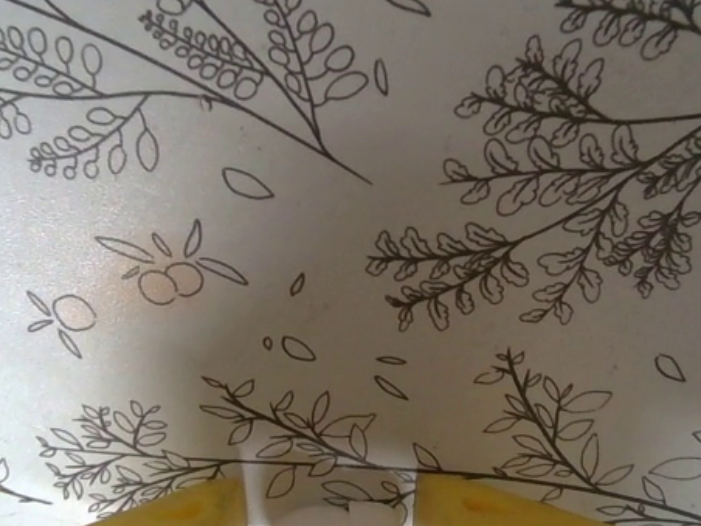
* **camera depth of the spot at pixel column 335, row 20:** 7 cm
* **the spot at pixel column 591, row 452 z distance from camera:** 9 cm
* **lens-to-spot at pixel column 140, row 110 distance:** 7 cm
* **camera-to-spot at pixel column 346, row 373 distance:** 8 cm
* **distance the spot at pixel column 337, row 289 to the spot at pixel column 140, row 110:** 3 cm
* **range to the spot at pixel column 337, row 289:** 8 cm
* **dist the spot at pixel column 346, row 373 to the spot at pixel column 591, row 452:** 4 cm
